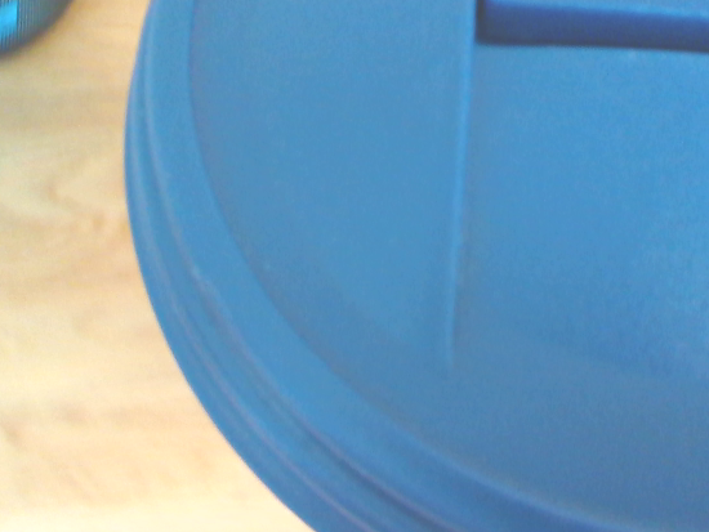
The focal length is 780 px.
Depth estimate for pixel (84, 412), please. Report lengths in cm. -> Around 35.7 cm
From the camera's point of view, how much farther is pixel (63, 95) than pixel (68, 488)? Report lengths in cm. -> Around 7.3 cm
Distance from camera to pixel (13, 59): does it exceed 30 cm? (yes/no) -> Yes
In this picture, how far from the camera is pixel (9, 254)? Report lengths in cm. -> Around 38.6 cm
